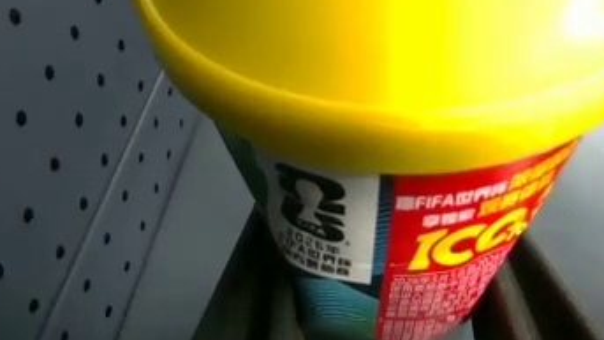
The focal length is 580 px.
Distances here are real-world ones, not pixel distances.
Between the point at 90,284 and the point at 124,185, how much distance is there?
0.06 meters

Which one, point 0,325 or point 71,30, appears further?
point 71,30

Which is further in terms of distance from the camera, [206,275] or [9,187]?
[206,275]

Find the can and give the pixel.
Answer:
(390, 247)

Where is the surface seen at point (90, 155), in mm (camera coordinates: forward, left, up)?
(272, 96, 6)

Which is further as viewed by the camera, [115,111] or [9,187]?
[115,111]

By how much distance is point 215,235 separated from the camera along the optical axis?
0.31 meters

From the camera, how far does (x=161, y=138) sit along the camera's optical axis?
1.123 feet

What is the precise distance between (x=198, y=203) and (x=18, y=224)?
0.396 ft

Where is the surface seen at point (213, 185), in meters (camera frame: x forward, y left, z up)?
(0.338, 0.050, -0.010)

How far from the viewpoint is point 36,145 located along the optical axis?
23.3cm

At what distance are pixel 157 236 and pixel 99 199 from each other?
0.05m

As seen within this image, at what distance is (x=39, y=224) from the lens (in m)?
0.23

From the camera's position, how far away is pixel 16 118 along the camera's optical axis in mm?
227

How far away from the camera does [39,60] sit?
236 millimetres

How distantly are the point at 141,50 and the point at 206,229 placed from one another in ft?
0.34

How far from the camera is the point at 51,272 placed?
0.24 meters

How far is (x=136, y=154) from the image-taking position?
12.28 inches
